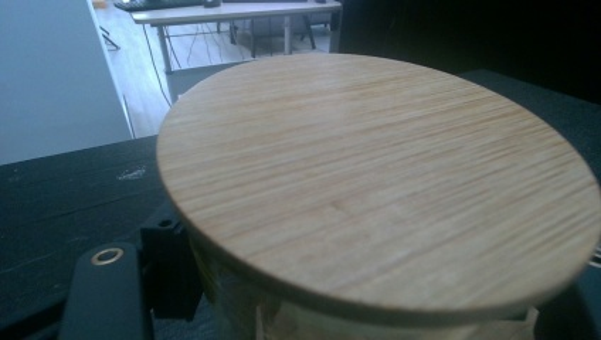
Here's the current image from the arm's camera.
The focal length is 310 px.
What's the z-distance of the spot at pixel (37,80) from the camera? Answer in a sentence. Answer: It's roughly 1.30 metres from the lens.
So how far away from us is the spot at pixel (237,44) in this picture? Tell me briefly. Answer: Looks like 2.59 metres.
Which is farther from the spot the photo was taken from, the spot at pixel (192,47) or the spot at pixel (68,111)? Answer in a sentence. Answer: The spot at pixel (192,47), it's more distant.
how far away is the spot at pixel (175,37) from the camera in this shot
Tell me briefly. Answer: Looks like 2.54 metres.
Which is further off, the spot at pixel (51,50) or the spot at pixel (238,31)? Tell me briefly. Answer: The spot at pixel (238,31), I'd say.
how far away is the spot at pixel (51,50) from the spot at pixel (37,80)
Tell me briefly. Answer: 0.14 metres
how far between the spot at pixel (238,31) and the spot at pixel (68,111)
Tell me briefly. Answer: Estimated: 1.71 metres.
